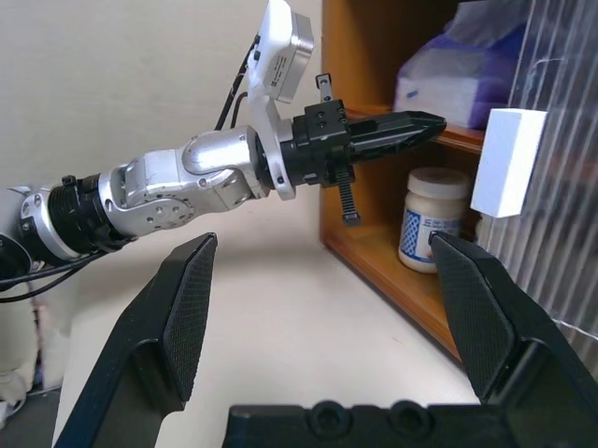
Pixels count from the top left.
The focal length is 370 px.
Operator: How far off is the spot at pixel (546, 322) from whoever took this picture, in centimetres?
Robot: 6.9 cm
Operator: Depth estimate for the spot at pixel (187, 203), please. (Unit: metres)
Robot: 0.270 m
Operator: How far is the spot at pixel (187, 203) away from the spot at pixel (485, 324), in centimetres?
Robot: 23.0 cm
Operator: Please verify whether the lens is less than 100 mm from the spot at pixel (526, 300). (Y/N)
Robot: Y
